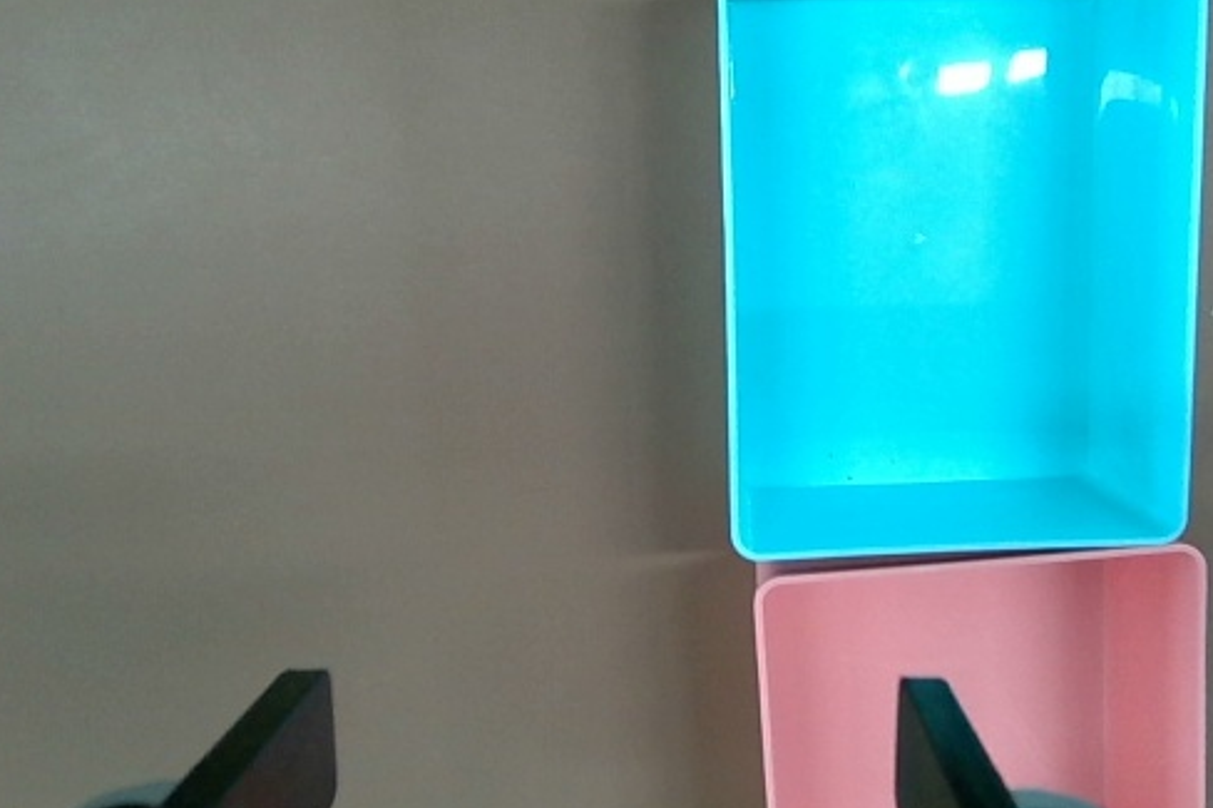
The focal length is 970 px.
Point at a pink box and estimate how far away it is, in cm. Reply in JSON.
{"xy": [1070, 655], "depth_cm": 61.3}
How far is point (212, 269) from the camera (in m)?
0.576
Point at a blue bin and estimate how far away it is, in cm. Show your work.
Pixel: (965, 95)
Opposite edges: (726, 240), (1196, 231)
Span in pixels = sqrt((1196 - 726)**2 + (240 - 231)**2) = 470 px
True span ~ 25.4 cm
Distance = focal length * true span / span in pixels = 970 * 25.4 / 470 = 52.4 cm
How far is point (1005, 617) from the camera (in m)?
0.609
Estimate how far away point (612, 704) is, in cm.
61.4
